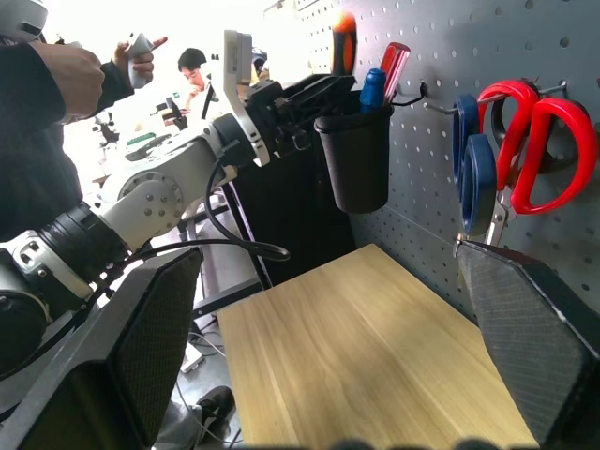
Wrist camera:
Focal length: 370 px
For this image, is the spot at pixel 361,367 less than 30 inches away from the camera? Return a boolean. True
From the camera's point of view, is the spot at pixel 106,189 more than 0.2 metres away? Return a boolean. True
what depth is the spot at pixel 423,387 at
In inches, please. 14.8
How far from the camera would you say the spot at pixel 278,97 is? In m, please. 0.311
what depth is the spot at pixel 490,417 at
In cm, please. 33.0
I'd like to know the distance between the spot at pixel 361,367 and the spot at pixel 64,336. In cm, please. 30.0
